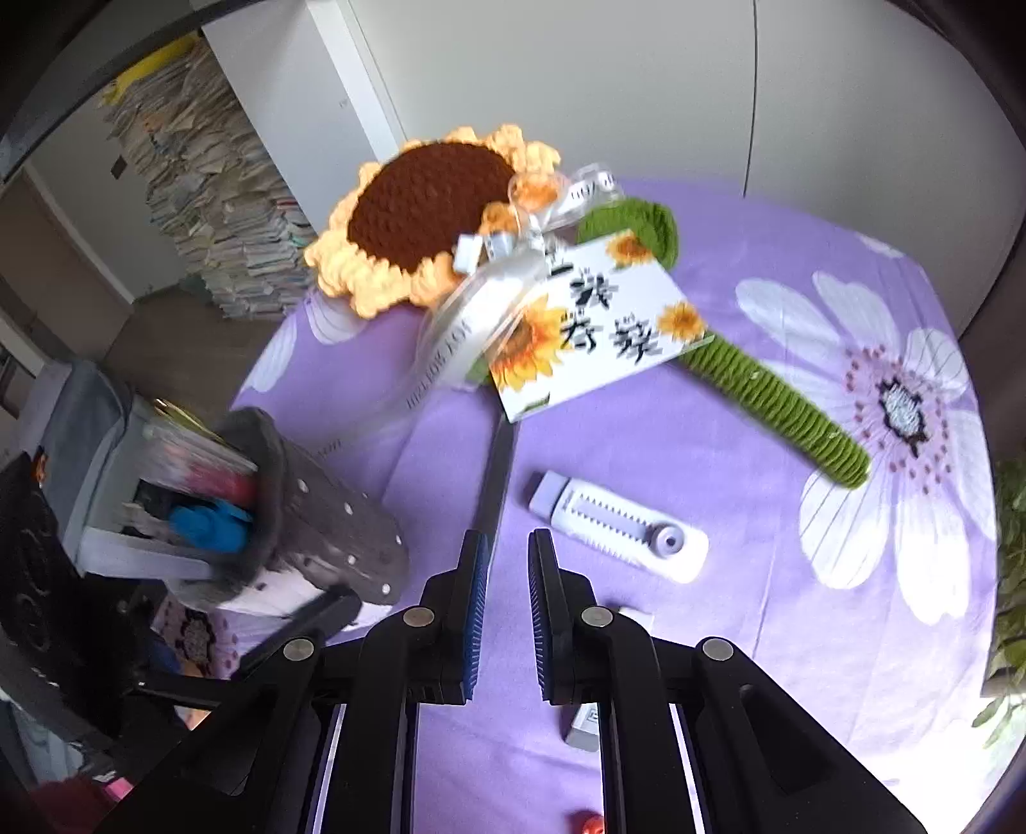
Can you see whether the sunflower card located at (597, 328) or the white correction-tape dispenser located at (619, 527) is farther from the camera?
sunflower card
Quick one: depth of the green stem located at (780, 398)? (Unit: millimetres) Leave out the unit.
159
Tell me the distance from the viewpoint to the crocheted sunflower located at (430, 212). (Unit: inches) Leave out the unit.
8.7
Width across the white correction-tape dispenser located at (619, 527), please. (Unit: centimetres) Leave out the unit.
2.5
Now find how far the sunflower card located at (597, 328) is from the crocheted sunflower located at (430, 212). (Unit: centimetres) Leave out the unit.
13.5
